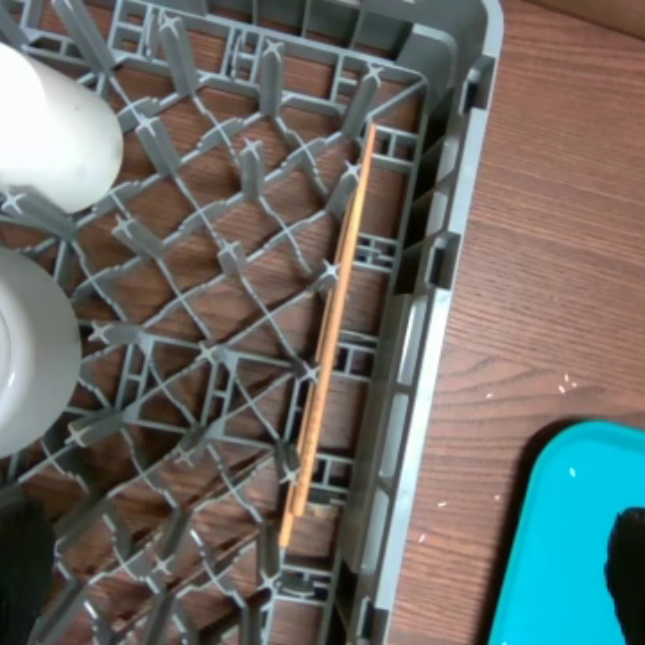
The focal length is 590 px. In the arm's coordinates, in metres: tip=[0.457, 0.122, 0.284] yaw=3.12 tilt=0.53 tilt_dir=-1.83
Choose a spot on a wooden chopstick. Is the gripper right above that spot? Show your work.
Wooden chopstick: at (350, 233)
Going straight down, the gripper lands at: (270, 402)
Gap right in the image: about 0.042 m
Gap up in the image: about 0.100 m
Image right, in the arm's axes = (cos(yaw), sin(yaw)) = (cos(3.12), sin(3.12)) = (-1.000, 0.022)
Image up, in the arm's axes = (-sin(yaw), cos(yaw)) = (-0.022, -1.000)
Move = gap right * image right + gap up * image up = 0.042 * (-1.000, 0.022) + 0.100 * (-0.022, -1.000) = (-0.044, -0.099) m
Target = tip + move = (0.457, 0.122) + (-0.044, -0.099) = (0.413, 0.023) m
Distance to move = sqrt((-0.044)^2 + (-0.099)^2) = 0.108 m
Lined up (within 0.02 m)? 0.108 >= 0.02, so no
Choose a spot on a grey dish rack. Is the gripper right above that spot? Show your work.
Grey dish rack: at (405, 52)
Going straight down, the gripper lands at: (270, 402)
Gap right in the image: about 0.079 m
Gap up in the image: about 0.220 m
Image right, in the arm's axes = (cos(yaw), sin(yaw)) = (cos(3.12), sin(3.12)) = (-1.000, 0.022)
Image up, in the arm's axes = (-sin(yaw), cos(yaw)) = (-0.022, -1.000)
Move = gap right * image right + gap up * image up = 0.079 * (-1.000, 0.022) + 0.220 * (-0.022, -1.000) = (-0.084, -0.218) m
Target = tip + move = (0.457, 0.122) + (-0.084, -0.218) = (0.373, -0.096) m
Distance to move = sqrt((-0.084)^2 + (-0.218)^2) = 0.234 m
Lined up (within 0.02 m)? 0.234 >= 0.02, so no
